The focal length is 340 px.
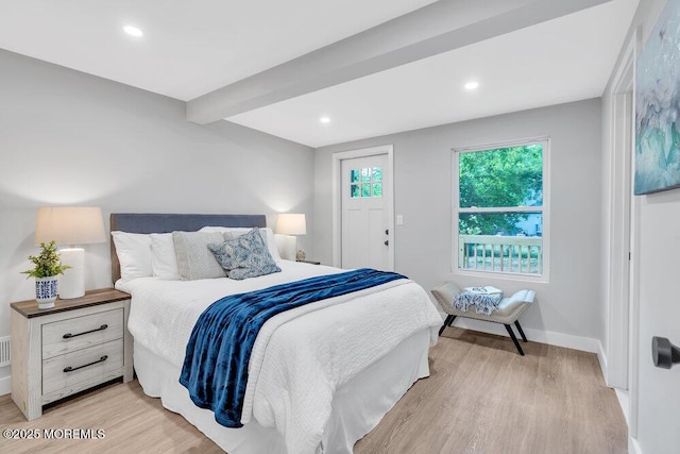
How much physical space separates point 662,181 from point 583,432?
1.58m

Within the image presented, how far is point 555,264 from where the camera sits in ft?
10.9

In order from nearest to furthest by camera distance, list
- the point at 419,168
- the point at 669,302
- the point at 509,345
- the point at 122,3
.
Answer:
the point at 669,302
the point at 122,3
the point at 509,345
the point at 419,168

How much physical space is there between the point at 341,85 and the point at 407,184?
5.62ft

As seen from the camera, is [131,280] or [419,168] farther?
[419,168]

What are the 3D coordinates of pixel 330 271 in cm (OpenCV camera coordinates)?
(-8, 41, 309)

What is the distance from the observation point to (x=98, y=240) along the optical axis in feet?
8.03

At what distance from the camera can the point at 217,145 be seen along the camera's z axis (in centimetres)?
373

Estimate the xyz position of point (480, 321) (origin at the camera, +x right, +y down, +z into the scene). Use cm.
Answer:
(155, 104, 374)

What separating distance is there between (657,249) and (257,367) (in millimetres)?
1731

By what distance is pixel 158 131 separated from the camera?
10.4ft

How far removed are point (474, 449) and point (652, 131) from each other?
1719 millimetres

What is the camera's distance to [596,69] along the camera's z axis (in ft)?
8.27

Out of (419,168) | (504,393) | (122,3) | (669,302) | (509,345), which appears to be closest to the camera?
(669,302)

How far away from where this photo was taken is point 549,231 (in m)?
3.38

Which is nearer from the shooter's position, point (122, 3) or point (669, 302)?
point (669, 302)

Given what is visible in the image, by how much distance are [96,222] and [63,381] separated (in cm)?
107

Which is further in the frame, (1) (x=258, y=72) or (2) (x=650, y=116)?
(1) (x=258, y=72)

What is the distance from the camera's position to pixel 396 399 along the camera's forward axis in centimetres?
228

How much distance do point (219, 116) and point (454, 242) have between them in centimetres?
284

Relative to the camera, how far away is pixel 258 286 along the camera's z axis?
8.04 ft

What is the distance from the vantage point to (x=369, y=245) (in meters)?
4.68

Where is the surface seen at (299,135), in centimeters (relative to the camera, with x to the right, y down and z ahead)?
(-54, -120, 445)
